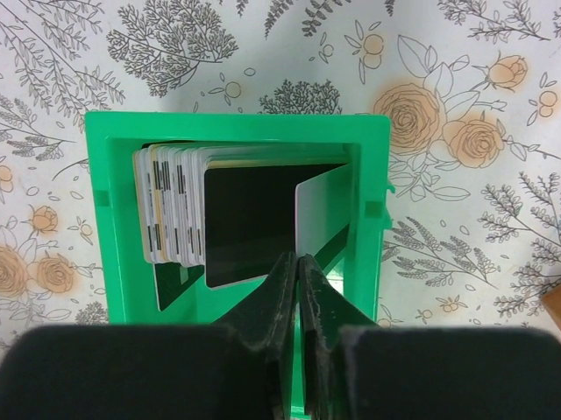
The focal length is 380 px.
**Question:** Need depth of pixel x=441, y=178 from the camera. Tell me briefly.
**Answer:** 21.2 centimeters, roughly.

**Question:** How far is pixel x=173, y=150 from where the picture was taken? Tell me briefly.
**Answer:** Around 16.1 centimeters.

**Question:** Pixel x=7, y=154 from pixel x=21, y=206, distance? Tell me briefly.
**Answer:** It's about 3.5 centimeters.

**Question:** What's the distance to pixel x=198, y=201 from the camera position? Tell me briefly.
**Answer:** 16.5 centimeters, roughly.

